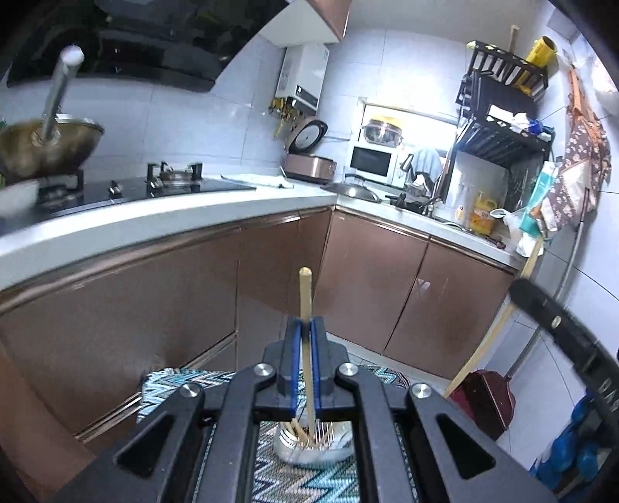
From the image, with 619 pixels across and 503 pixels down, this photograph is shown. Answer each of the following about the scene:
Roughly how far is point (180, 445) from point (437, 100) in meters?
1.784

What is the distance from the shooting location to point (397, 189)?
54.04 inches

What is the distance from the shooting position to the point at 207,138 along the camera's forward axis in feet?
3.051

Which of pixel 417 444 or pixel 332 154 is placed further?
pixel 332 154

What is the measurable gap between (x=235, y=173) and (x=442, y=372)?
1.542 meters

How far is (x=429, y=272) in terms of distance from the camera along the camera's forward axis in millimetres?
931

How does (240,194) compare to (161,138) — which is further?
(161,138)

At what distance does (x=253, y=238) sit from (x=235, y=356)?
1.297 ft

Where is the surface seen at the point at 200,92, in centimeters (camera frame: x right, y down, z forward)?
(-45.6, -72.8, 76.2)

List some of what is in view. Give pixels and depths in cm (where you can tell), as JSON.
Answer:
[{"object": "utensil holder", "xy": [313, 444], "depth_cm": 26.9}, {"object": "zigzag-patterned cloth", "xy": [309, 483]}, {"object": "wooden chopstick", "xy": [305, 305]}]

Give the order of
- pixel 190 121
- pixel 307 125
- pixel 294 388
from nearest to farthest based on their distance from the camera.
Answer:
pixel 294 388 < pixel 190 121 < pixel 307 125

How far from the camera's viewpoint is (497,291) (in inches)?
31.19

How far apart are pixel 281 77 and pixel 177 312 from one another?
136.4 cm

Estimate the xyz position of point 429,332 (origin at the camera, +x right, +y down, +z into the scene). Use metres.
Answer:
(0.591, 0.345, 0.992)

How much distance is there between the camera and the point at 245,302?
674 mm

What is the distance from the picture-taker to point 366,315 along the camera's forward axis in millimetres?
1125

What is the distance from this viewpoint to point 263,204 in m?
0.577

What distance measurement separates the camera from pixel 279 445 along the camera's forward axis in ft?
0.940
